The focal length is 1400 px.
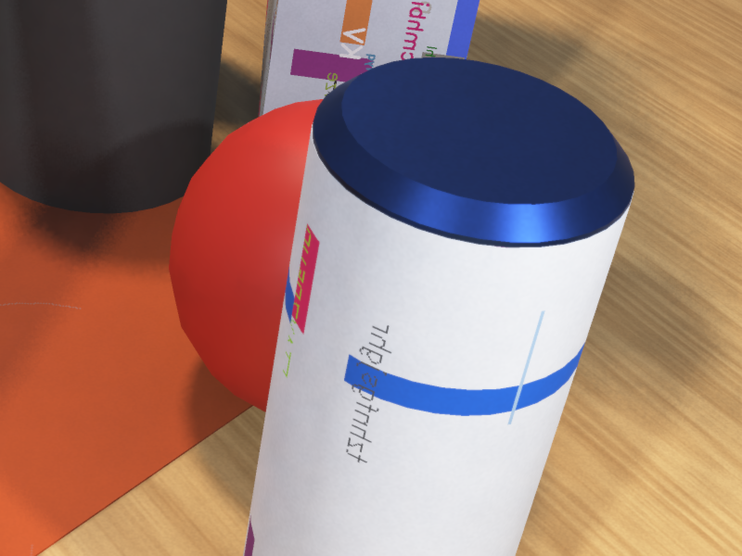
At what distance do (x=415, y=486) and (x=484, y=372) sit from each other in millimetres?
27

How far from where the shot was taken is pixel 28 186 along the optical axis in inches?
16.37

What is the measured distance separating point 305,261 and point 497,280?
0.035 meters

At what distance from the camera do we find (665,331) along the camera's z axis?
0.418m

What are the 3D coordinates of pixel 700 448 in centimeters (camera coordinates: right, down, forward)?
(8.9, 4.6, 37.7)

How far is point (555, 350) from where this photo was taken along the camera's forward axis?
8.87 inches

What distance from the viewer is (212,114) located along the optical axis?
43.3cm

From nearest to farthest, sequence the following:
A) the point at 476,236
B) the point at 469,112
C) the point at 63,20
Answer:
the point at 476,236 → the point at 469,112 → the point at 63,20

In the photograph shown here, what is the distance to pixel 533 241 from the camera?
20.7 cm

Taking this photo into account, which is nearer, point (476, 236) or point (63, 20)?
point (476, 236)

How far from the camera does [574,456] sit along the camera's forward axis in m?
0.366

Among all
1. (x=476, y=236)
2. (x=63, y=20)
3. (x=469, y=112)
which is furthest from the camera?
(x=63, y=20)

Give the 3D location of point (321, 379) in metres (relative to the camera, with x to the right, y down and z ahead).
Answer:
(-0.008, 0.017, 0.232)

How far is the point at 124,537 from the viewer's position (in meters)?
0.319

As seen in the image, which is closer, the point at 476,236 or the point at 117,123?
the point at 476,236

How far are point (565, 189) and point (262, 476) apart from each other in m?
0.087

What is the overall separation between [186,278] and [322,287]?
110 mm

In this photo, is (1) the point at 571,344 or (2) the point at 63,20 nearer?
(1) the point at 571,344

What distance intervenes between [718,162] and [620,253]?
3.24 inches

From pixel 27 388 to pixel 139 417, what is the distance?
2.9 centimetres

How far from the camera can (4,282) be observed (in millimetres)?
385

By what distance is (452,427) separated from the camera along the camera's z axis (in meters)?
0.227

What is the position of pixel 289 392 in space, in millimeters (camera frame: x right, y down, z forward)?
(-14, 20, 242)
